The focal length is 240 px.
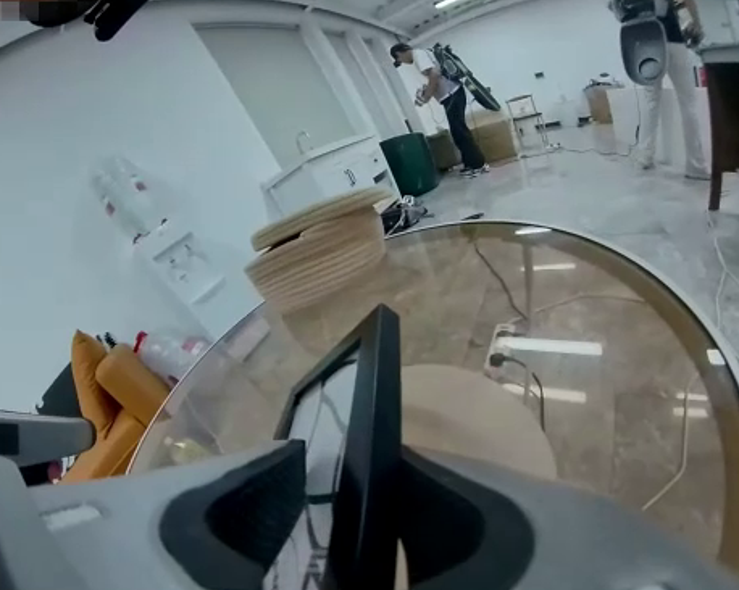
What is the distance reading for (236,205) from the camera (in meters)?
1.510

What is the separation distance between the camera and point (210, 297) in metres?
1.129

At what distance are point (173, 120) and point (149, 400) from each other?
1.692 metres

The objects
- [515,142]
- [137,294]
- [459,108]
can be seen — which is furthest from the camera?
[515,142]

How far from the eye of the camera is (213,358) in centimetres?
37.8

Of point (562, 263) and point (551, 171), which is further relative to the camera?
point (551, 171)

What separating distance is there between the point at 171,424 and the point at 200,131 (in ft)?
6.116

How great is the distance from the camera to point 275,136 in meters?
1.866

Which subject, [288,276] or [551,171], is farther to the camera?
[551,171]

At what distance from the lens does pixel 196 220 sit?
4.236ft

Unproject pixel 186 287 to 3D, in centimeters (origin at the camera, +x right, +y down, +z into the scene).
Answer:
(-92.1, -5.6, 104.3)

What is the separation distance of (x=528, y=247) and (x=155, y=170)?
5.930 ft

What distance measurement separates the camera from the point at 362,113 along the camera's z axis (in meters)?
2.679

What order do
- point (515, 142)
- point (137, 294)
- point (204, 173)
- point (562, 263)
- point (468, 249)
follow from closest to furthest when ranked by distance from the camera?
point (562, 263)
point (468, 249)
point (137, 294)
point (204, 173)
point (515, 142)

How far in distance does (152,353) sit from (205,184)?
1.104 m

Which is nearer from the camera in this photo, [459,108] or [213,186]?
[213,186]

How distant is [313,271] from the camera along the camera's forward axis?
0.977ft

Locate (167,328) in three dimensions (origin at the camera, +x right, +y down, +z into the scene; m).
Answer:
(-1.073, 0.154, 1.040)

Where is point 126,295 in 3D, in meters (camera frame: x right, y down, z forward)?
(-1.316, -0.032, 0.971)

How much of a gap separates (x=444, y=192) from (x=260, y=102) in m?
1.895

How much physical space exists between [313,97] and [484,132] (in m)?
2.027

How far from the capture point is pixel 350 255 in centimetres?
30.8

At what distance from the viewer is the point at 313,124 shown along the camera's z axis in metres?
2.259
